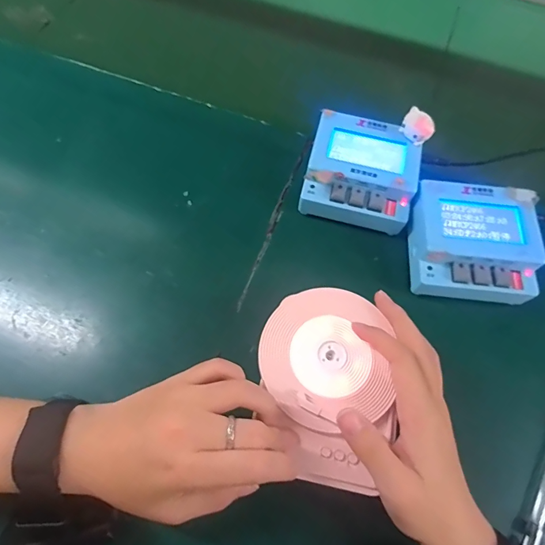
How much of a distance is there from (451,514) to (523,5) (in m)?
0.644

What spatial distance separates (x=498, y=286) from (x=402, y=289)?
7.7cm

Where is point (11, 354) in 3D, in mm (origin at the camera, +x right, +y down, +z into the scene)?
(-213, 66, 311)

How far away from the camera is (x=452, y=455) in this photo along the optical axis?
0.792 feet

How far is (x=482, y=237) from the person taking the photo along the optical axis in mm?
329

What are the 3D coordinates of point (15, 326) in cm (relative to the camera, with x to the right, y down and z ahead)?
(-21.6, 4.5, 32.0)

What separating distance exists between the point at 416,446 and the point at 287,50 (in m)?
0.583

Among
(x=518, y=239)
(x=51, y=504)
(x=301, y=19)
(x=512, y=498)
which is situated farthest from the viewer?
(x=301, y=19)

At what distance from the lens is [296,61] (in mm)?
602

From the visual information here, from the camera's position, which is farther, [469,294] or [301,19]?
[301,19]

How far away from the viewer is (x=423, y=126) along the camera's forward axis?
1.132ft

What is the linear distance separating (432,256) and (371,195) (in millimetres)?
79

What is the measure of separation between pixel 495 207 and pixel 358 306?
0.557 feet

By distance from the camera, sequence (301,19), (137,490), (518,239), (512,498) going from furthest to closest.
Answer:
(301,19)
(518,239)
(512,498)
(137,490)

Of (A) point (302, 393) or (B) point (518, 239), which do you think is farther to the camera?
(B) point (518, 239)

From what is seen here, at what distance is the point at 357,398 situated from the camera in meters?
0.263

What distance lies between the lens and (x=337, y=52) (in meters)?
0.592

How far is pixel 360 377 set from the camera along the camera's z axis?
0.883 ft

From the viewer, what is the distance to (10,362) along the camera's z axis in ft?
1.009

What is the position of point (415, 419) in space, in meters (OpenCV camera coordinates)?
(0.089, 0.091, 0.236)

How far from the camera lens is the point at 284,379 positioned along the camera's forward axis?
0.875 ft

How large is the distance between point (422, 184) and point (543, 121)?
12.92 inches

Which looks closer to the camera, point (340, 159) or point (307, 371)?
point (307, 371)
